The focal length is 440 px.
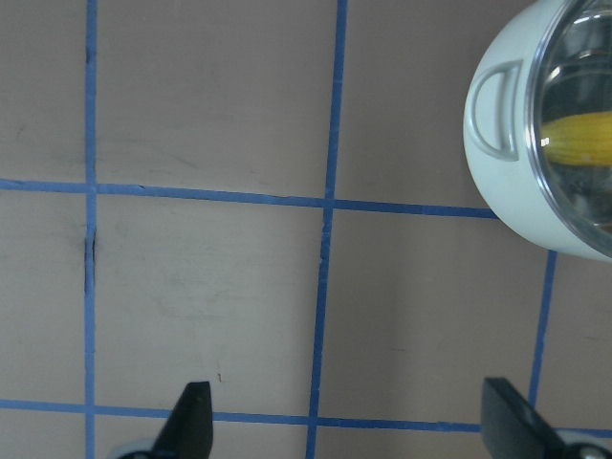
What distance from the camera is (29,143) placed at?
434mm

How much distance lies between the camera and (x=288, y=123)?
0.44m

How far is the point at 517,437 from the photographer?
4.73 inches

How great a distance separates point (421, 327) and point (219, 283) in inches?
8.55

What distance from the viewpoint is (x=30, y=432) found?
1.550 feet

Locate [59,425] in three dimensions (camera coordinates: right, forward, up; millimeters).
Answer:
(-269, 472, -211)

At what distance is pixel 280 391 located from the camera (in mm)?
474

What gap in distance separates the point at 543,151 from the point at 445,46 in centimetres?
17.4

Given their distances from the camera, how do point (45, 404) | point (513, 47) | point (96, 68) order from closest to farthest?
point (513, 47) < point (96, 68) < point (45, 404)

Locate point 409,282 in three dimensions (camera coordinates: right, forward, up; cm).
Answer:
(10.4, 46.3, -5.6)

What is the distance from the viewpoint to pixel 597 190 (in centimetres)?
40.7

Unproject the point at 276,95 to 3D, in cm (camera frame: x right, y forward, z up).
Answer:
(-3.3, 43.5, 13.1)

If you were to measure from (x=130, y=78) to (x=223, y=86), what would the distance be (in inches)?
3.53

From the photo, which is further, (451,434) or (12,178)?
(451,434)

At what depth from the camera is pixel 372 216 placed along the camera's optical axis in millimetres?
453

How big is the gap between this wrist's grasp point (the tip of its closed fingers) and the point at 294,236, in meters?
0.30

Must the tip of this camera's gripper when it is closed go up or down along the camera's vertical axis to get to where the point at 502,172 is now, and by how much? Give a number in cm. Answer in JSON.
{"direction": "up", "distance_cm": 10.4}

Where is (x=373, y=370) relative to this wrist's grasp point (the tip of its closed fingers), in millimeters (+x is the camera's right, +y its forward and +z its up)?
(56, 313, -94)

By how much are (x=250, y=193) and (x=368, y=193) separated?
12.0 centimetres

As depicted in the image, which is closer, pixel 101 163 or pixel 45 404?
pixel 101 163

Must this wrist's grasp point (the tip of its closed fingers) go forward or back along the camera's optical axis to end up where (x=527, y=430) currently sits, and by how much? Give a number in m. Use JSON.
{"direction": "back", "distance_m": 0.046}

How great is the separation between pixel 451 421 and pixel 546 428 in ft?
1.36

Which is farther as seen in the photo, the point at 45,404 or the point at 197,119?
the point at 45,404

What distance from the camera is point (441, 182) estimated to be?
45.1 cm

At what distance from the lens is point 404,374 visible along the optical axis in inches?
18.72

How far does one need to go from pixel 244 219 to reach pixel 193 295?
0.10m

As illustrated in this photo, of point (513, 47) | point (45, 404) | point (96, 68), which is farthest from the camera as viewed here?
point (45, 404)
